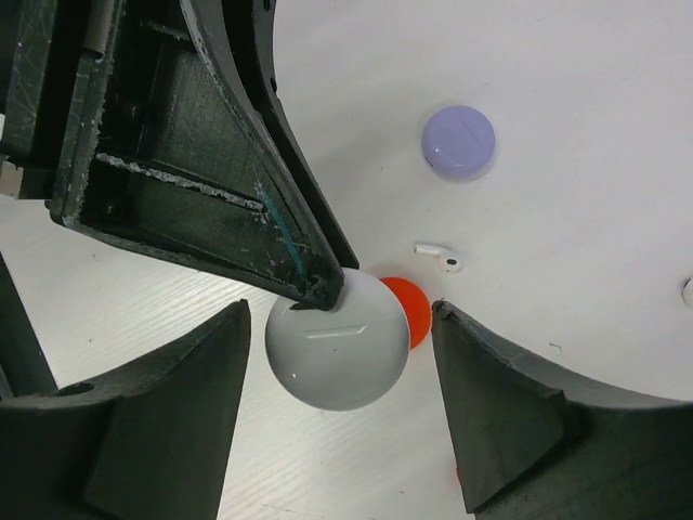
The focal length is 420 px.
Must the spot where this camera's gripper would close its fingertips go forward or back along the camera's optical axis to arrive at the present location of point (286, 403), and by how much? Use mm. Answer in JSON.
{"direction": "forward", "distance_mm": 127}

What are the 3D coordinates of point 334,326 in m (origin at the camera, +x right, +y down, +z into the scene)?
(-0.004, 0.020, 0.132)

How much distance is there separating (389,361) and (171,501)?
0.072 m

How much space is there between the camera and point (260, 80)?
0.147 metres

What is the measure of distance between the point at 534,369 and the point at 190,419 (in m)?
0.074

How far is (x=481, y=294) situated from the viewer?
0.282 meters

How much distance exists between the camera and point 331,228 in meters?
0.151

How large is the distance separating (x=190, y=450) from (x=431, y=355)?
208mm

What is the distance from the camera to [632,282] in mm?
280

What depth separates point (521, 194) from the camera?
0.957ft

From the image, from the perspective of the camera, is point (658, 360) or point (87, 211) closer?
point (87, 211)

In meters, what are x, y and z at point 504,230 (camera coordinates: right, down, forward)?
(0.108, -0.021, 0.288)

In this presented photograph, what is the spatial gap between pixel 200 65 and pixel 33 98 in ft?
0.147

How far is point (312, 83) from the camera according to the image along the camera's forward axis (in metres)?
0.311

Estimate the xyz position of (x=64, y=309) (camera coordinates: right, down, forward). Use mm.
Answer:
(-197, 33, 292)

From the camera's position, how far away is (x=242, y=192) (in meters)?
0.124

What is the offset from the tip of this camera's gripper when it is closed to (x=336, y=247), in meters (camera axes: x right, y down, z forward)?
(-0.002, -0.022, 0.001)

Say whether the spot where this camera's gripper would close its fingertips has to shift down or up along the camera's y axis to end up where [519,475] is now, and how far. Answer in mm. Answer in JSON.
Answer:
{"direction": "down", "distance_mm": 23}

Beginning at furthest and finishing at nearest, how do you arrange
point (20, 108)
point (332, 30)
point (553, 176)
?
point (332, 30) > point (553, 176) > point (20, 108)

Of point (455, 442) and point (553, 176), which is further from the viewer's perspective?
point (553, 176)

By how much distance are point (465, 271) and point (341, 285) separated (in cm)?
17.7

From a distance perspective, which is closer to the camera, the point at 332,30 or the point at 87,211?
the point at 87,211

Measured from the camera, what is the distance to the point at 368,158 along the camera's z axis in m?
0.300

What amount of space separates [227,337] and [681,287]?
0.301 m

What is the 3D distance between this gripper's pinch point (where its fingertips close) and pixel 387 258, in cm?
14.4

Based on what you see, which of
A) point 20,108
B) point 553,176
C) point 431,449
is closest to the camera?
point 20,108

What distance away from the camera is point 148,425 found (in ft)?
0.237
